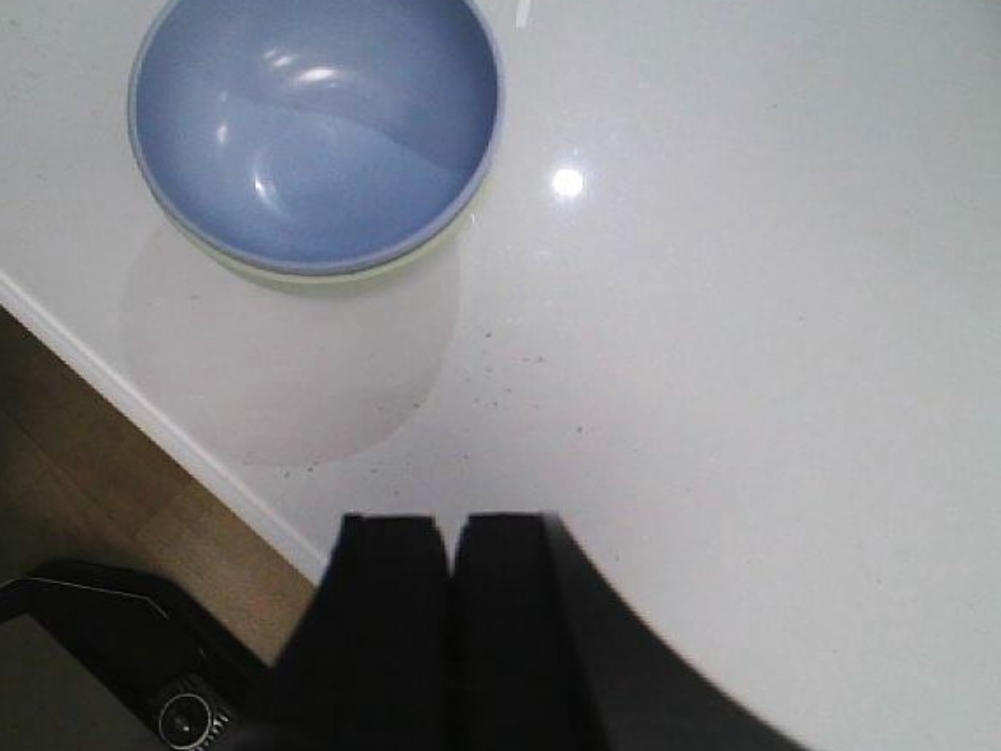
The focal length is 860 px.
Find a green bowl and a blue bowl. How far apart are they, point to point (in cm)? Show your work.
Green bowl: at (387, 256), depth ≈ 29.1 cm
Blue bowl: at (315, 105), depth ≈ 36.8 cm
Gap in the image plane ≈ 8.0 cm
Depth gap = 36.8 - 29.1 = 7.7 cm
Straight-line distance = √(gap in the image plane² + depth gap²) = √(8.0² + 7.7²) = 11.1 cm
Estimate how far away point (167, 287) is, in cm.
35.9
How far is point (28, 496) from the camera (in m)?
1.05
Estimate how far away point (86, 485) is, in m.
1.05
